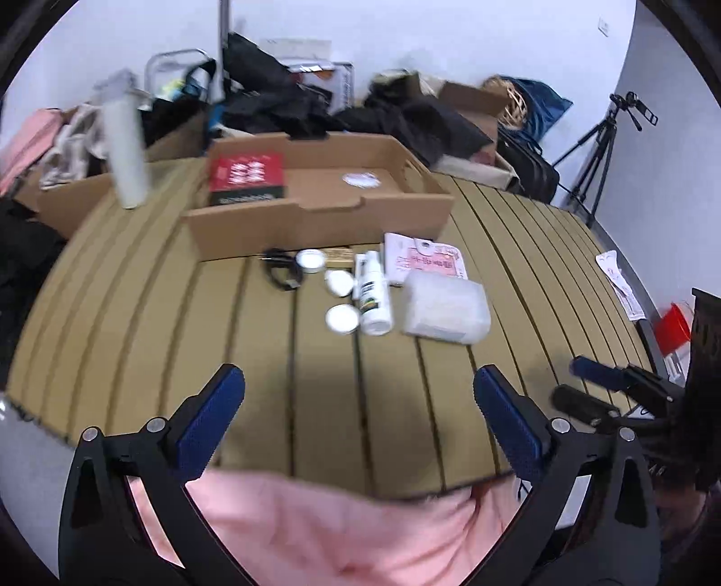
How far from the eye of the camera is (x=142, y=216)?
31.1cm

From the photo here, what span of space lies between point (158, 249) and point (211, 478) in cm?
27.4

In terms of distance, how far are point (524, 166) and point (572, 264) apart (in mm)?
309

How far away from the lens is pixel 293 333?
0.244 metres

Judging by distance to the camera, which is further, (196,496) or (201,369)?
(201,369)

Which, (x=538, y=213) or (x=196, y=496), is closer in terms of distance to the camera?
(x=196, y=496)

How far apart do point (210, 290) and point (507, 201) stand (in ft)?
1.849

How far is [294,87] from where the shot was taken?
2.030ft

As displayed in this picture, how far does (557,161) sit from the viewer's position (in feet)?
2.883

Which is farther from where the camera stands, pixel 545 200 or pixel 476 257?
pixel 545 200

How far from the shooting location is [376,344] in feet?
0.817

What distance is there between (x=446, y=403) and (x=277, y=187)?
1.036 ft

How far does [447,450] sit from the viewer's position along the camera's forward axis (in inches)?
7.60

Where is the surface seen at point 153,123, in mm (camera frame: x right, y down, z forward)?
(-473, -380, 428)

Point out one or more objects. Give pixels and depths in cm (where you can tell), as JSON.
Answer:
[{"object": "slatted wooden tabletop", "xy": [134, 315], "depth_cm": 21.8}, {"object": "white thermos", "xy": [123, 153]}, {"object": "slatted wooden table", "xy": [134, 288], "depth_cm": 23.7}, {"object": "plain white wall", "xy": [450, 35]}, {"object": "tripod", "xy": [599, 149]}]

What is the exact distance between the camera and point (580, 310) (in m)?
0.334

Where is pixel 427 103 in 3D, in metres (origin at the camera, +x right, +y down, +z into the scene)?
(0.138, -0.362, 0.448)

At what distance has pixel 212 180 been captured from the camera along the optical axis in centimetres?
32.0
